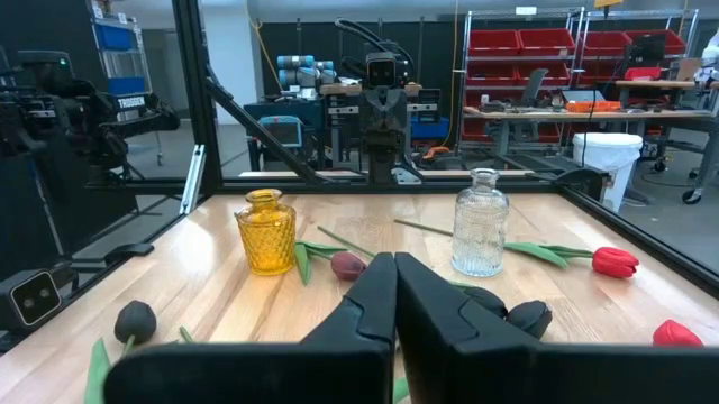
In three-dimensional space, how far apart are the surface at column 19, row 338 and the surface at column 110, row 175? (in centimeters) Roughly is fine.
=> 51 cm
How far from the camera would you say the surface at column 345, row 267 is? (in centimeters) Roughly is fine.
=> 43 cm
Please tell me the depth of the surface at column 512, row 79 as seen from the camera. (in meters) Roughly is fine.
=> 3.77 m
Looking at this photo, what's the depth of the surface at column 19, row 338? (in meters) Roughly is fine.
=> 0.35 m
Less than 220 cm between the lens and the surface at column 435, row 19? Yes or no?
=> no
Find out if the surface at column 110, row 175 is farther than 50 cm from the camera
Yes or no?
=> yes
